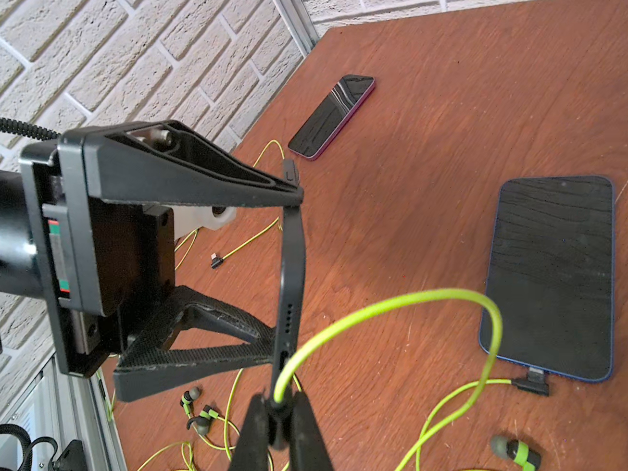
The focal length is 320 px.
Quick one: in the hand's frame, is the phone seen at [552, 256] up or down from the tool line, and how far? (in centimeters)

3.6 cm down

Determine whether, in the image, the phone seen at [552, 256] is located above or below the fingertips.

Above

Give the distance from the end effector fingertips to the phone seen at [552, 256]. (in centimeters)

24.8 cm

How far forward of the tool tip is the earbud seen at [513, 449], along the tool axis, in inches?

2.3 in

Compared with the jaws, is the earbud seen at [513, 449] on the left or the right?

Right

